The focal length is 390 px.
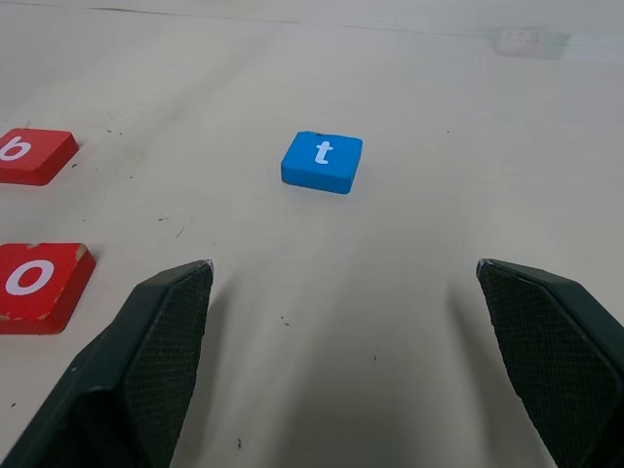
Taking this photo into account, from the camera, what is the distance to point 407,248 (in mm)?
135

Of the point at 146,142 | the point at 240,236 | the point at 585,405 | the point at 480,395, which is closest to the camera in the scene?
the point at 585,405

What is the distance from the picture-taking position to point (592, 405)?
61 mm

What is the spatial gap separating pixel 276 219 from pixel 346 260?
0.104ft

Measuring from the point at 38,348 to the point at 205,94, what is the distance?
15.5cm

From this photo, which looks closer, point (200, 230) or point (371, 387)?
point (371, 387)

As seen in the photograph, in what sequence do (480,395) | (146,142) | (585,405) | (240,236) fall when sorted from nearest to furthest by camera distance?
(585,405)
(480,395)
(240,236)
(146,142)

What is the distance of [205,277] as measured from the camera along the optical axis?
3.56 inches

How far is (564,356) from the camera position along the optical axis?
68mm

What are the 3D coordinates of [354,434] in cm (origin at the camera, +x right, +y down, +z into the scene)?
(1.1, 4.8, 9.2)

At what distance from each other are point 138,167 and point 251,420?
0.121m

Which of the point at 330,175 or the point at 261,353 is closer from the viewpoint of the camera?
the point at 261,353

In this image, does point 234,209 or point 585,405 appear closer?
point 585,405

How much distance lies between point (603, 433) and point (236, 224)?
11.5cm

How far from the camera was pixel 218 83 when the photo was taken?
222 mm

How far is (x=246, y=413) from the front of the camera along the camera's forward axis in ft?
0.310

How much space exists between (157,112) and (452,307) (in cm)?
17.0

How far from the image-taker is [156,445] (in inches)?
2.61

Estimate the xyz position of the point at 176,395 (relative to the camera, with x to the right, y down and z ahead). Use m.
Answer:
(-0.026, 0.031, 0.075)

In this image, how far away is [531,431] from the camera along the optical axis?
0.093m

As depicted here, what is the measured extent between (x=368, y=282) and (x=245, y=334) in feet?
0.137

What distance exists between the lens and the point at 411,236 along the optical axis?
0.139 m

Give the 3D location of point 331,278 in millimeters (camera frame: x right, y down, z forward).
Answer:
(7, 14, 124)
